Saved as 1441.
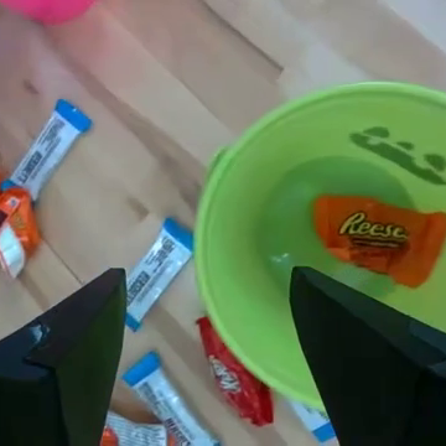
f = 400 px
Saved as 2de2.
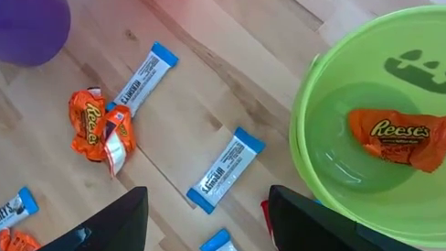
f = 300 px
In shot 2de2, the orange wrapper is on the right.
